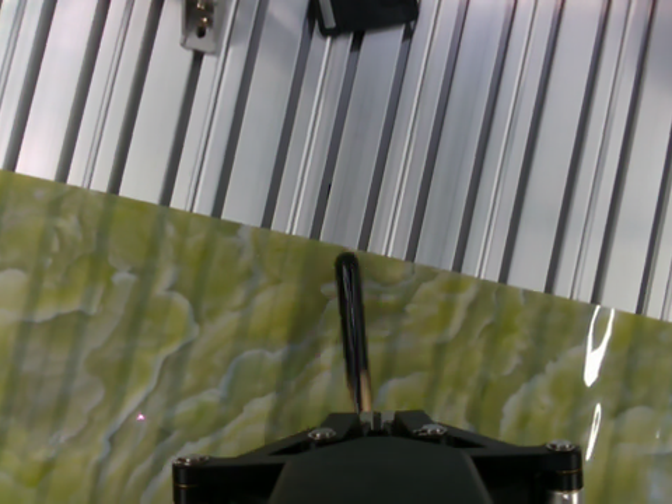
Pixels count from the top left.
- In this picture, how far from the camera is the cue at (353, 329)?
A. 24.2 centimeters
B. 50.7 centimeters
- B
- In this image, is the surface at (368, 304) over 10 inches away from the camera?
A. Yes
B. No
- A
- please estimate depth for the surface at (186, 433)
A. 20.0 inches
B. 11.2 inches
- A
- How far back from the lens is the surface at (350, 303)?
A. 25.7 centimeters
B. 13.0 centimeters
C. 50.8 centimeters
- C
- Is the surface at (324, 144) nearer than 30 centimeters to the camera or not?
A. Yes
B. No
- B
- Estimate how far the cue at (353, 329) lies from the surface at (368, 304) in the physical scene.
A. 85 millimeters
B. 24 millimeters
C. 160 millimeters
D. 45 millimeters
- B
